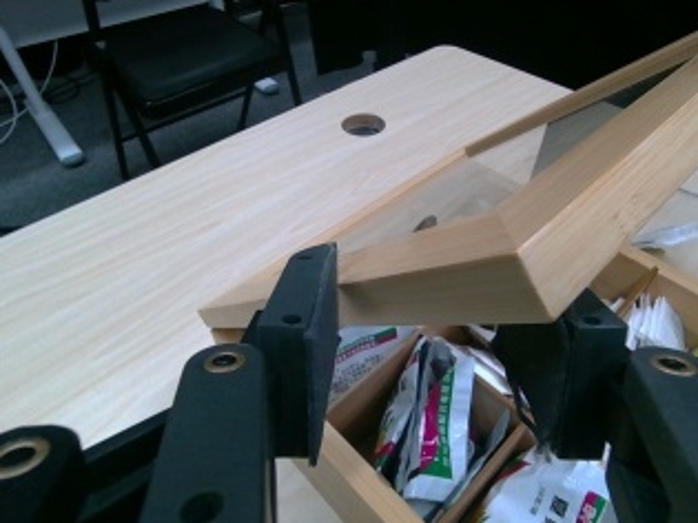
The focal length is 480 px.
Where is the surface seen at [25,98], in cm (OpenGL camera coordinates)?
(-119.7, 60.6, -185.9)

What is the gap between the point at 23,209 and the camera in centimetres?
145.9

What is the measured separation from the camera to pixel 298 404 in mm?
75

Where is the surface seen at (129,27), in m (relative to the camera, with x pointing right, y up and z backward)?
(-0.574, 0.616, -1.299)

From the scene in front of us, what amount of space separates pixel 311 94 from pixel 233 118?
1.029 feet

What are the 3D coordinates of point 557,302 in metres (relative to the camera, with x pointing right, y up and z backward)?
(0.031, -0.006, -0.071)

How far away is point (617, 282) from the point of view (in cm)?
30.2

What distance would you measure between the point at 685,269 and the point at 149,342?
0.422m

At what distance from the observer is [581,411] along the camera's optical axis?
0.239ft

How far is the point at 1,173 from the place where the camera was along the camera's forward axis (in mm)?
1582

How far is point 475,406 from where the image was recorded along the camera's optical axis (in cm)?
23.9

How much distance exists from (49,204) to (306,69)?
1077mm

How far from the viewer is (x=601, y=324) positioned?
2.72 inches

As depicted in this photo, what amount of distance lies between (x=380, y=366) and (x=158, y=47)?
1227mm

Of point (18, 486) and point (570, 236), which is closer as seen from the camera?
point (18, 486)

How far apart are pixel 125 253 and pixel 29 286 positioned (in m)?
0.072

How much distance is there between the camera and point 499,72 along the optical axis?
62.7cm

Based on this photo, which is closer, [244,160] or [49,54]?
[244,160]

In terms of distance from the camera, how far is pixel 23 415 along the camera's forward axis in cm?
31.6

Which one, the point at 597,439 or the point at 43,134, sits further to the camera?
the point at 43,134

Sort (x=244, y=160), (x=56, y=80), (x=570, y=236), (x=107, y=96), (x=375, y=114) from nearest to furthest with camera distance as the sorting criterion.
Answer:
(x=570, y=236), (x=244, y=160), (x=375, y=114), (x=107, y=96), (x=56, y=80)

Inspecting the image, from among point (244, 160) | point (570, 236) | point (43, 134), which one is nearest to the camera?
point (570, 236)

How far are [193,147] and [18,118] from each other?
0.710m
